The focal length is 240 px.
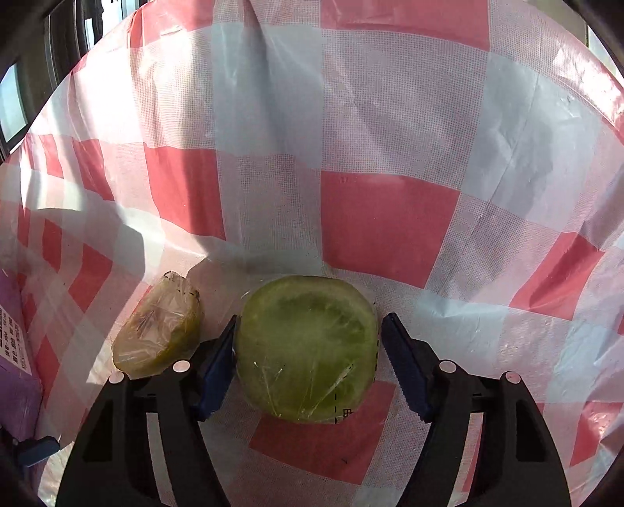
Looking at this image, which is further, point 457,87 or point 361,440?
point 361,440

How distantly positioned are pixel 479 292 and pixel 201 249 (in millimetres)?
163

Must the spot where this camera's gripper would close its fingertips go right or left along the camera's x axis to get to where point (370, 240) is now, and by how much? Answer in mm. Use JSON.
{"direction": "right", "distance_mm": 25}

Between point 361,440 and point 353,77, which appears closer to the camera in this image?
point 353,77

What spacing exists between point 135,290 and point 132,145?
0.105 metres

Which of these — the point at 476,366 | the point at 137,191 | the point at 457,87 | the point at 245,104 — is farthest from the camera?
the point at 137,191

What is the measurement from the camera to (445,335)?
0.113 meters

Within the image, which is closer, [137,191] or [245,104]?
[245,104]

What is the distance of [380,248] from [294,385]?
6.9cm

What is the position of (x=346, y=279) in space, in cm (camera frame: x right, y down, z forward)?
(1.8, 1.1, 12.7)

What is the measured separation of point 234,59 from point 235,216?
7.5 centimetres

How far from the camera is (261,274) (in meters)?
0.136

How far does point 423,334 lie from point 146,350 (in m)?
0.143

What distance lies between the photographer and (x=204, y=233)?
0.132 metres

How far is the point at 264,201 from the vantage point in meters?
0.105

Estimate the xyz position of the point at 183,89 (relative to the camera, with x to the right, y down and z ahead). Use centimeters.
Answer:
(-5.4, -7.1, 7.1)

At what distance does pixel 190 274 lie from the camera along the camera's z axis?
0.474 ft

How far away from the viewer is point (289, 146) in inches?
3.30

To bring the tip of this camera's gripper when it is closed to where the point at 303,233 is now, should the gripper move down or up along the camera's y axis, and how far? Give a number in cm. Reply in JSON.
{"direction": "up", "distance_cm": 4.9}

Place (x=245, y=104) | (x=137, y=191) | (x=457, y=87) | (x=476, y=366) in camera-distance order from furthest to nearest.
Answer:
(x=137, y=191)
(x=476, y=366)
(x=245, y=104)
(x=457, y=87)

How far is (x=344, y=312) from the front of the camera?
0.312 feet

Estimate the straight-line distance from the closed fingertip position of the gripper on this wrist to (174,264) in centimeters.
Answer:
10.5

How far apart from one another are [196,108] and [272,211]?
60 millimetres

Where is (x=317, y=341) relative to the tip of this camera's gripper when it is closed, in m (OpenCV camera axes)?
(0.001, -0.005, -0.040)

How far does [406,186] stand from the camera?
0.083 meters

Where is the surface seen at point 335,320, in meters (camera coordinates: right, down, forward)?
(0.009, 0.024, 0.093)

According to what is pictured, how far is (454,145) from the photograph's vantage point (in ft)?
0.215
